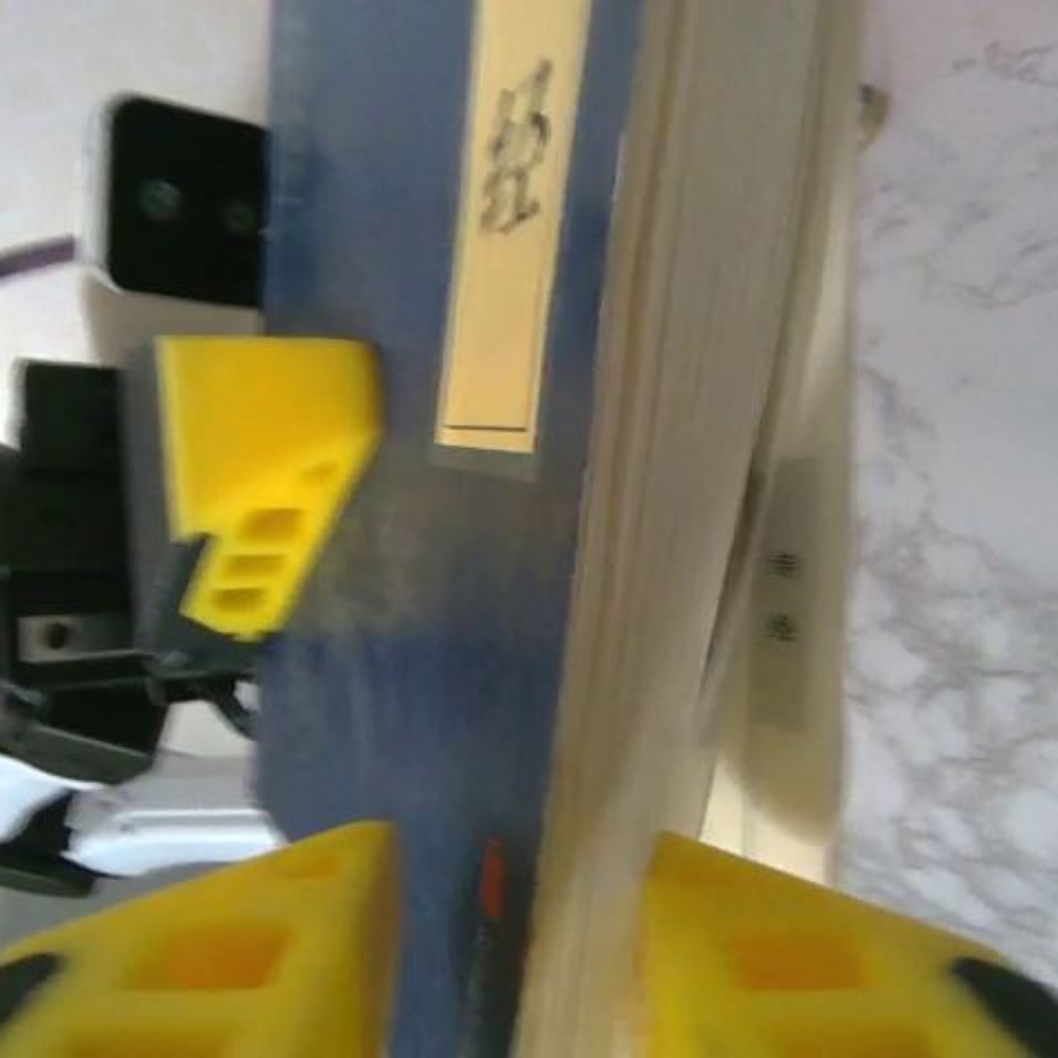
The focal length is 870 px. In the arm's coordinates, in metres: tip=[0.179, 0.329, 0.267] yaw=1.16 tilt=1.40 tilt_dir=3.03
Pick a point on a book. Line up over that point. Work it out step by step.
Book: pixel (397, 265)
Going straight down, the gripper lands: right of the picture
Offset right in the picture ≈ 0.022 m (measured in the arm's xy plane; from this camera angle, the point appears left of the landing spot)
Offset up in the picture ≈ 0.071 m
Picture right, in the arm's axes = (cos(yaw), sin(yaw)) = (cos(1.16), sin(1.16)) = (0.399, 0.917)
Picture up, in the arm's axes = (-sin(yaw), cos(yaw)) = (-0.917, 0.399)
Move = offset right × picture right + offset up × picture up = 0.022 × (0.399, 0.917) + 0.071 × (-0.917, 0.399) = (-0.056, 0.049) m
New position = tip + move = (0.179, 0.329) + (-0.056, 0.049) = (0.123, 0.378) m
Length of the move = √((-0.056)² + 0.049²) = 0.074 m
Lined up already (within 0.02 m)? 0.074 ≥ 0.02, so no
